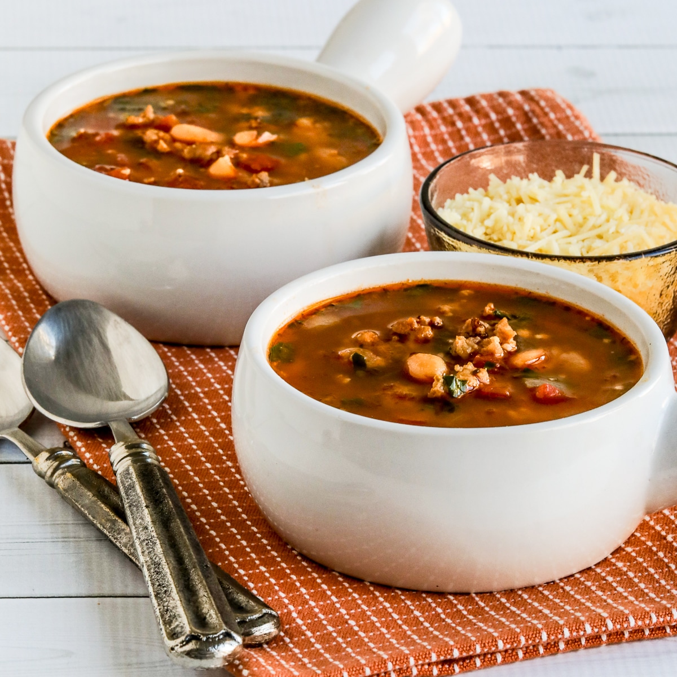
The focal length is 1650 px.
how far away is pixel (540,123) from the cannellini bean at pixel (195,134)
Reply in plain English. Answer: Around 0.184 m, point to point.
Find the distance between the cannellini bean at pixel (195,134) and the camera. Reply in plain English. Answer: About 0.581 m from the camera.
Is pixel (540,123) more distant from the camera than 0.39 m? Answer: Yep.
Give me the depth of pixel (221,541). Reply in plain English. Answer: I'd say 0.466 m.
